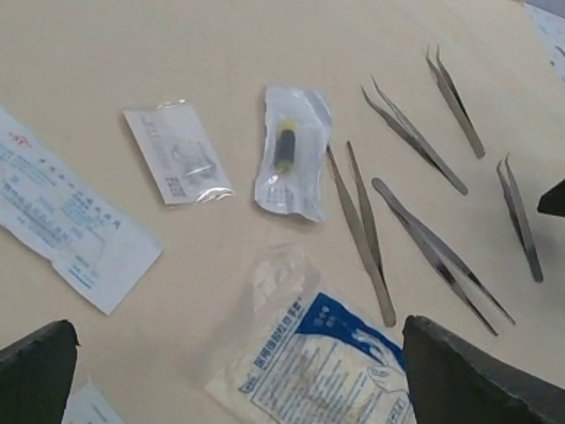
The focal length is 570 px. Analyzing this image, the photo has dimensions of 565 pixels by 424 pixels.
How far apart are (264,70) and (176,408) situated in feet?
0.811

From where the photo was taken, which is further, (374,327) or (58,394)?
(374,327)

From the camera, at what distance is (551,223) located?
0.478m

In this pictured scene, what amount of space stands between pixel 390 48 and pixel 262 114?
175 mm

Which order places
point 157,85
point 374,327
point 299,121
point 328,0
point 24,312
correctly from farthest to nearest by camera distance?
point 328,0
point 299,121
point 157,85
point 374,327
point 24,312

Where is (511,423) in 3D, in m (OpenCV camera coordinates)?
(0.035, 0.032, 0.086)

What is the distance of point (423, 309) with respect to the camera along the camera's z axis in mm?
363

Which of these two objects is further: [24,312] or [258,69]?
[258,69]

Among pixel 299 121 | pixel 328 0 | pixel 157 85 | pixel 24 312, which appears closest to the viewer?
pixel 24 312

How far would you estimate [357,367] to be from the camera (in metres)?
0.306

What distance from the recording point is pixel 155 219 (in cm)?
30.7

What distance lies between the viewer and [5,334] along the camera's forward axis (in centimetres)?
24.2

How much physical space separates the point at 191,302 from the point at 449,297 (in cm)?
18.1

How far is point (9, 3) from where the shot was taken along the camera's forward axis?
1.106 ft

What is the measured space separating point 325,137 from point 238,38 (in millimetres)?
99

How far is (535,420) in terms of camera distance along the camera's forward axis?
0.267 feet

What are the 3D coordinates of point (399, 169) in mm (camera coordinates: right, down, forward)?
(87, -31, 424)

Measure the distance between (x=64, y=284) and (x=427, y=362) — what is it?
0.636 feet

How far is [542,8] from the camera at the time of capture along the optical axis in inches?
28.19

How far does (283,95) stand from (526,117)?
0.278 m

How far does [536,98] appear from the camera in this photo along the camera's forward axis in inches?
22.92

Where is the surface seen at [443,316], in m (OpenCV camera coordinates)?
(0.104, 0.068, 0.368)

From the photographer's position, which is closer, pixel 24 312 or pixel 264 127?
pixel 24 312
